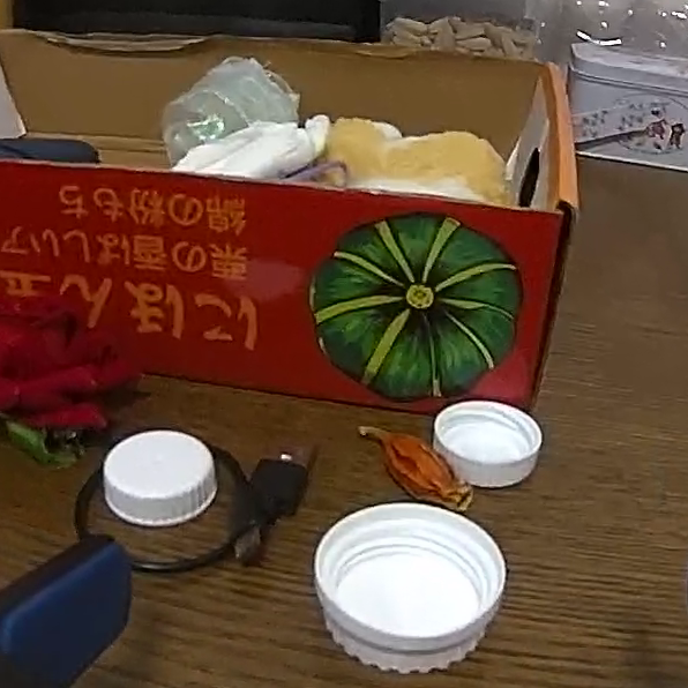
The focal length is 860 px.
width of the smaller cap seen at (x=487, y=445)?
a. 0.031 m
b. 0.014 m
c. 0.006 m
a.
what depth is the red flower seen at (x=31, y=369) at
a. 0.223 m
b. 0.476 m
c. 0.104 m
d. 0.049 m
a.
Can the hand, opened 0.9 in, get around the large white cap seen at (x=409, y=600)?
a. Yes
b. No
b.
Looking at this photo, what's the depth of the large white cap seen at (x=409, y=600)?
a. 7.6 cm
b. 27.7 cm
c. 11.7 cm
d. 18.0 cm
d.
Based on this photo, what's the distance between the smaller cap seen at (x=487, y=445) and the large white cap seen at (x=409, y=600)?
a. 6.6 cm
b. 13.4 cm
a.
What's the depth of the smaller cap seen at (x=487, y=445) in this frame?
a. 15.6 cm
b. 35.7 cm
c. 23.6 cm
c.
